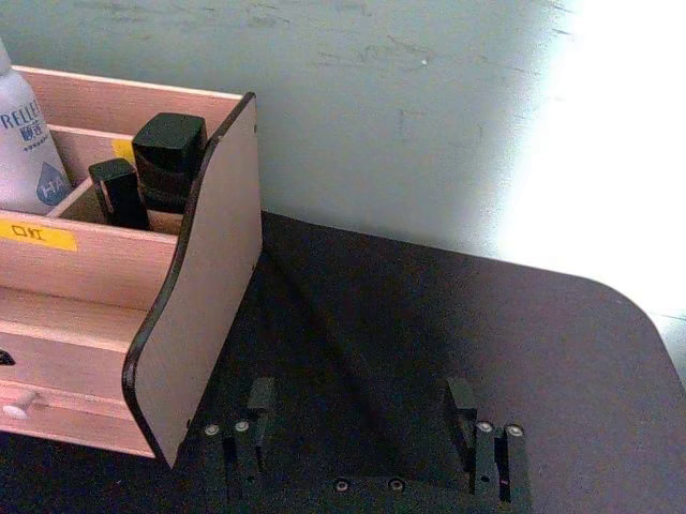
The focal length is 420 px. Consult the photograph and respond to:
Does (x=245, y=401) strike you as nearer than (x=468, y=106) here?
Yes

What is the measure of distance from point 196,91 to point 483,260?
10.71 inches

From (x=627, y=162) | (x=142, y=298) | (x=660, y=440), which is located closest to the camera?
(x=142, y=298)

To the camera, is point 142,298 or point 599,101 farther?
point 599,101

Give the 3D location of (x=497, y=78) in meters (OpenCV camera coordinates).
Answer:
(0.114, -0.129, 0.302)

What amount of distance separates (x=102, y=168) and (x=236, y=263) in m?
0.104

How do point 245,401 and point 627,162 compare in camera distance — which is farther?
point 627,162

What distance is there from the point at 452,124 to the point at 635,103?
4.93 inches

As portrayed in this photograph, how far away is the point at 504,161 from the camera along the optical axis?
1.122 ft

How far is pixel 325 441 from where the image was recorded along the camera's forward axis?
248 mm

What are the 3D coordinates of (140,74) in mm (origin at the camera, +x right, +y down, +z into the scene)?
(-168, -155, 353)

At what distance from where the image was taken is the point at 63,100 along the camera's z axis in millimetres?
291

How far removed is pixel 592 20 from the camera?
0.269 meters

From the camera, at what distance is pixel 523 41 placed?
0.931 ft

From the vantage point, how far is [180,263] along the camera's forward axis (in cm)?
20.3

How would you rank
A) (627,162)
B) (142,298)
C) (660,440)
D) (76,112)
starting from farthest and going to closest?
(627,162)
(76,112)
(660,440)
(142,298)

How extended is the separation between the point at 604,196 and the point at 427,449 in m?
0.252

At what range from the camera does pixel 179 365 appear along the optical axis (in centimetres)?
21.9

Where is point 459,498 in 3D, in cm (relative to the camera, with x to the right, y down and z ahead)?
(2.9, 6.0, 10.4)

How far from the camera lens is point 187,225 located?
0.207 metres

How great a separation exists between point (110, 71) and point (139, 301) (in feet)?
0.749

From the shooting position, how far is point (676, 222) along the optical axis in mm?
348

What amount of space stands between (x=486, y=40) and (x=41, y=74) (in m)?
0.303
